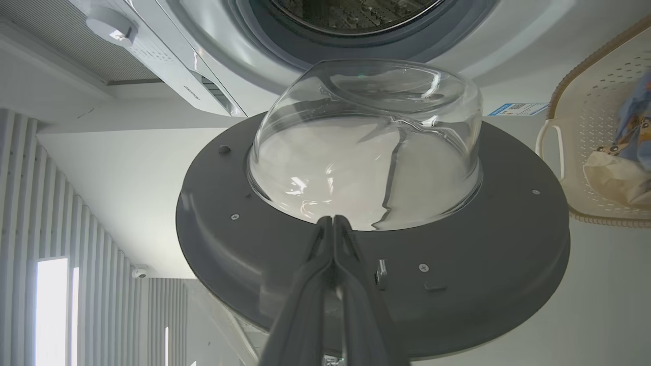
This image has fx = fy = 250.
1. I'd like the distance from the camera to the basket seen at [584, 102]. In cm, please. Tell me briefly.
Maybe 36.5 centimetres.
2. I'd like the distance from the camera to the surface at [598, 173]. In cm, please. Tell me briefly.
Maybe 34.7 centimetres.
3. I'd like the distance from the camera to the surface at [538, 72]. In cm, please. Tell me briefly.
Maybe 43.5 centimetres.
4. I'd like the distance from the camera to the surface at [565, 144]. In cm, please. Tell me briefly.
Maybe 37.7 centimetres.
5. I'd like the distance from the camera to the surface at [292, 16]. In cm, please. Tell me briefly.
Maybe 37.2 centimetres.
